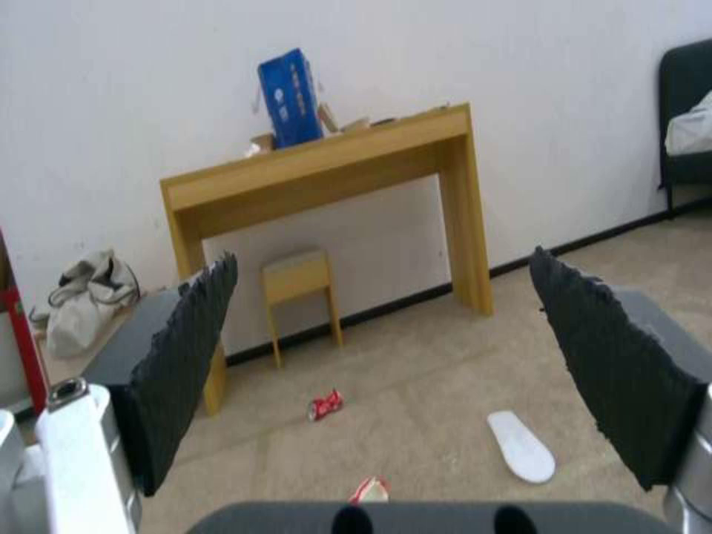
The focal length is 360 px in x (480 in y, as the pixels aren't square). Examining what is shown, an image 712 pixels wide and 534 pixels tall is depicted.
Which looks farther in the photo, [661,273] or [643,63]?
[643,63]

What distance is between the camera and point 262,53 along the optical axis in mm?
1903

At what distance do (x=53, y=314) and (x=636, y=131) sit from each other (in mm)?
3260

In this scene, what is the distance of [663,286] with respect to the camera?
1.601 m

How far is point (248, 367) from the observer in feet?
6.369

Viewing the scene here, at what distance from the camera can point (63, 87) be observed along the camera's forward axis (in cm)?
177.4

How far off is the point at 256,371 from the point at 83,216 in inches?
42.41

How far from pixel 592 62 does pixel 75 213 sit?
304.1 centimetres

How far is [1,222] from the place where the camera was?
5.886 feet

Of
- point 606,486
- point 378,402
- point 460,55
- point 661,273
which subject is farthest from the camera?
point 460,55

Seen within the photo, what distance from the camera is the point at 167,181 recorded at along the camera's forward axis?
1486mm

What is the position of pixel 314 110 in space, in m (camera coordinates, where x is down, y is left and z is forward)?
(-0.532, 0.188, 1.612)

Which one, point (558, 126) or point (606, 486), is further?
point (558, 126)

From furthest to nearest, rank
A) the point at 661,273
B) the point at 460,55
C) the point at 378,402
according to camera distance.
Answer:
the point at 460,55 > the point at 661,273 > the point at 378,402

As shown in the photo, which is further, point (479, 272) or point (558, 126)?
point (558, 126)

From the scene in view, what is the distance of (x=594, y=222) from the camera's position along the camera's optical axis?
7.692 feet

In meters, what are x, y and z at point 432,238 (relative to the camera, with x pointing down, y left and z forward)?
(-0.136, -0.463, 2.177)

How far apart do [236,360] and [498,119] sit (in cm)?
186.1

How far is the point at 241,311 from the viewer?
201.0cm

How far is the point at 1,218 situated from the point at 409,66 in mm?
2193

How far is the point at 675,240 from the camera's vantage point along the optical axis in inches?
80.37

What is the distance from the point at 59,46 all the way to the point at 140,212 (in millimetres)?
683

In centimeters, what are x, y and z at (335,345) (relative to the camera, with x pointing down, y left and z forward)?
(30.8, 10.9, 191.2)
